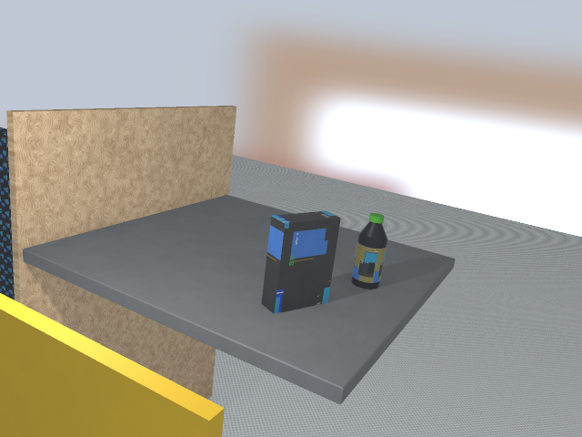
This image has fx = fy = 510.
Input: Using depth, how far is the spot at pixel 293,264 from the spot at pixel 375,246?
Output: Around 22.3 cm.
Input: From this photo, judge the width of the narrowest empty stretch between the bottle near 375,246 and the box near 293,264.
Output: Around 11.1 cm.
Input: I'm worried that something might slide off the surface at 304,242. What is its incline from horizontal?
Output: Around 90°.
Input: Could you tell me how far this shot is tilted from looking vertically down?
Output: Around 73°.
